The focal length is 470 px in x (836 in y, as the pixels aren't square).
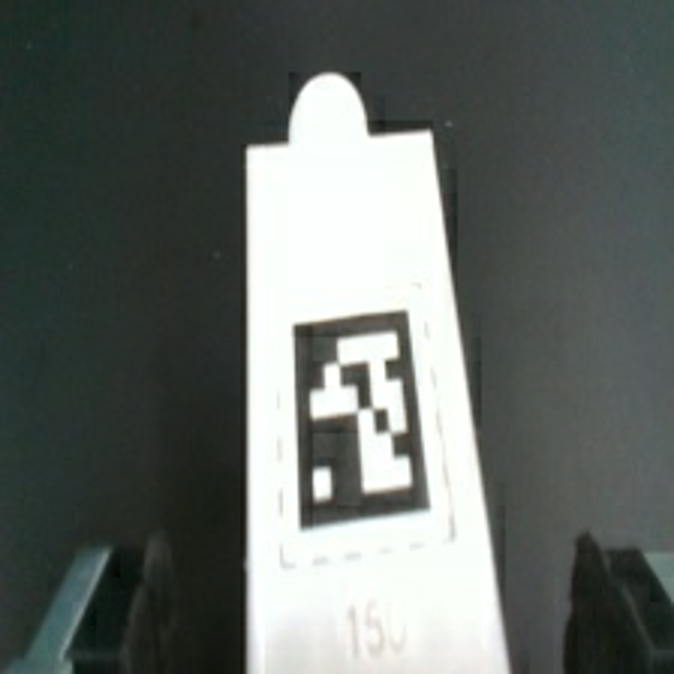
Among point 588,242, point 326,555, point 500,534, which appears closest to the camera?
point 326,555

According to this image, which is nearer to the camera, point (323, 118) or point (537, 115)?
point (323, 118)

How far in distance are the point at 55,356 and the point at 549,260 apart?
124 millimetres

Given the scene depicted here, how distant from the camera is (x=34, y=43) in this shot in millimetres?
141

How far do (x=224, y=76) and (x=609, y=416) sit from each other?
0.12 meters

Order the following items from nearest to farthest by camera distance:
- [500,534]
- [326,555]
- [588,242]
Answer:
[326,555], [500,534], [588,242]

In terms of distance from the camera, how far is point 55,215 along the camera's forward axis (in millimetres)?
124

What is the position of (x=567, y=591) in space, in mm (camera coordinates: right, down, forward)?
(48, 31, 102)

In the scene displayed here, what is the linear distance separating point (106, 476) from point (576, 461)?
4.18 inches

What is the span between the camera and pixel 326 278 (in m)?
0.08

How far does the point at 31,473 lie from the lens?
10.5 cm

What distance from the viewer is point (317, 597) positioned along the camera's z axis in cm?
6.8

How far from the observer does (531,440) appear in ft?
0.37

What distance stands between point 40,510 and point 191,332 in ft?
0.12

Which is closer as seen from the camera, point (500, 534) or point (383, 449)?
point (383, 449)

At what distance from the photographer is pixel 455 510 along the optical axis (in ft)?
0.24

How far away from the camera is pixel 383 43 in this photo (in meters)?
0.15

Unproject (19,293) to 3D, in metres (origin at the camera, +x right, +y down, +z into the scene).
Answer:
(-0.080, -0.005, 0.118)

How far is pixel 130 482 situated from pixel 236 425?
0.02 meters

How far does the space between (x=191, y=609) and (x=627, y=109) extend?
0.14 m

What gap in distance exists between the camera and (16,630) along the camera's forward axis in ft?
0.31

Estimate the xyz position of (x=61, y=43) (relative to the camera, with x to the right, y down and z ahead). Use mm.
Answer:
(-83, -48, 142)

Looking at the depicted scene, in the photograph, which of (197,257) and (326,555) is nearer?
(326,555)
